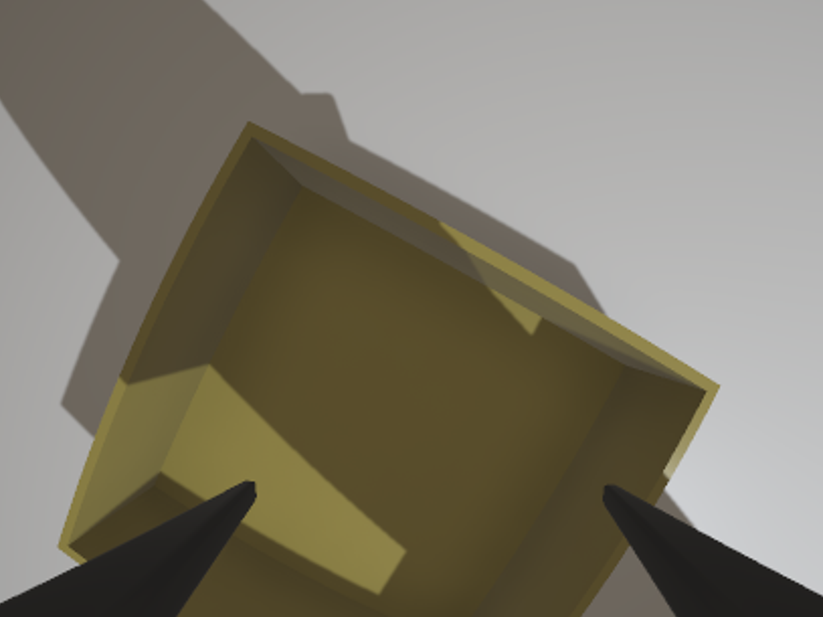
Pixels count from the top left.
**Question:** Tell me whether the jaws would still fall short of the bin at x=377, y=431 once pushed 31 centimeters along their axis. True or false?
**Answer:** false

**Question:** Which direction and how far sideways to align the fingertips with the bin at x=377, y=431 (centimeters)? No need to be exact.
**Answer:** left 3 centimeters

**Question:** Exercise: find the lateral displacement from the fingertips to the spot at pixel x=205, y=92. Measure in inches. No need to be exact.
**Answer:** left 5 inches

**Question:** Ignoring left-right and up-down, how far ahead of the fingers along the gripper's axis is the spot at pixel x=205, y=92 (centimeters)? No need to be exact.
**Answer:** approx. 16 centimeters

